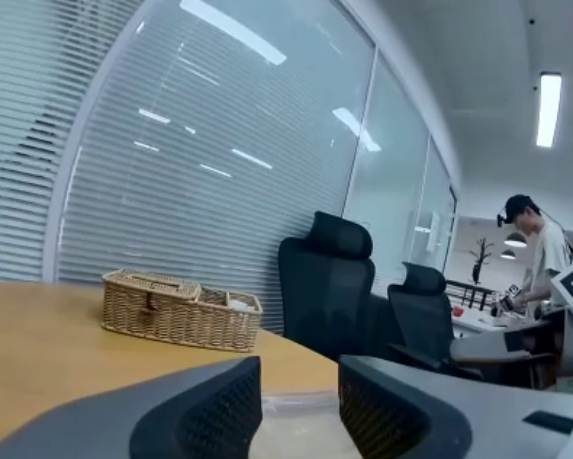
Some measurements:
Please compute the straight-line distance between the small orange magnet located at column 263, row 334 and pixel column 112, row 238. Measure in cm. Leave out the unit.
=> not visible
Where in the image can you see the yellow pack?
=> not in the image
